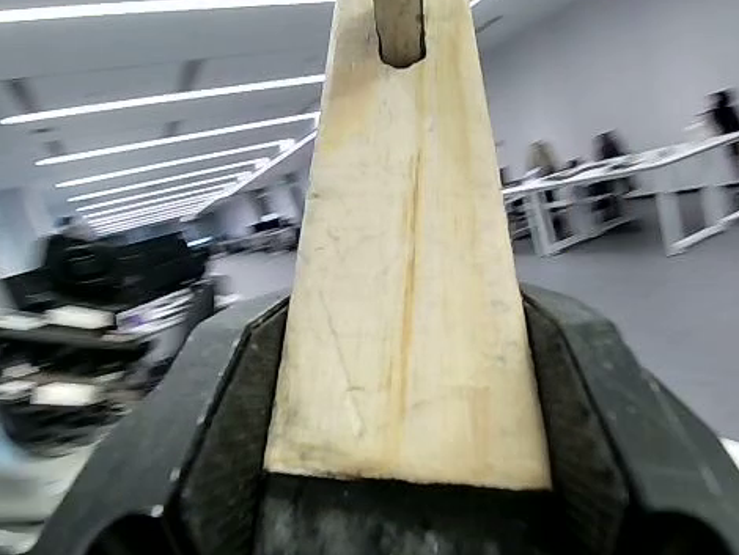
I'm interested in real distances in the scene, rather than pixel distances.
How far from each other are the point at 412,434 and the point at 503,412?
14mm

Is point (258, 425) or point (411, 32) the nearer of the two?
point (258, 425)

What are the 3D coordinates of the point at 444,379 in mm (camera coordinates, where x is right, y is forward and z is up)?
(12, 73, -16)

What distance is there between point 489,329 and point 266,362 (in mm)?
35

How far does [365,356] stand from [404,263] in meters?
0.018

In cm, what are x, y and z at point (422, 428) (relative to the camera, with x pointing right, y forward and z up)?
(0.8, 7.0, -2.2)

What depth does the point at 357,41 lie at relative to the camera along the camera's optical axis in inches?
4.21

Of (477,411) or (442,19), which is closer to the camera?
(477,411)

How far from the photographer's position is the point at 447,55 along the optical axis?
10.5 centimetres

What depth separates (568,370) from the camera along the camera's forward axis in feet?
0.206

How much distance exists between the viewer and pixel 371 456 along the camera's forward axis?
6.9 cm

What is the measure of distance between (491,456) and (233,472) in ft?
0.114

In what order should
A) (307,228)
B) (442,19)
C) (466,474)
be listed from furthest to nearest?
(442,19)
(307,228)
(466,474)

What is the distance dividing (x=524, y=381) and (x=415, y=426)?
0.018 metres

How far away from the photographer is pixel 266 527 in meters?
0.067

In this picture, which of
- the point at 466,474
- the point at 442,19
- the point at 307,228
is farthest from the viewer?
the point at 442,19

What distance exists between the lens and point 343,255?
85 millimetres

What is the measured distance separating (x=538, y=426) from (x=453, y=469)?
0.014 meters

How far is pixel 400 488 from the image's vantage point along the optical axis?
0.066 m

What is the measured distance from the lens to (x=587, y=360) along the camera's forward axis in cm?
6.2

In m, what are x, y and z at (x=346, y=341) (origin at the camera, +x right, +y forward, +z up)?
(-0.004, 0.077, -0.010)

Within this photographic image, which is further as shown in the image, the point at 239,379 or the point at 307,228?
the point at 307,228

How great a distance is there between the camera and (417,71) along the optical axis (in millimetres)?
103
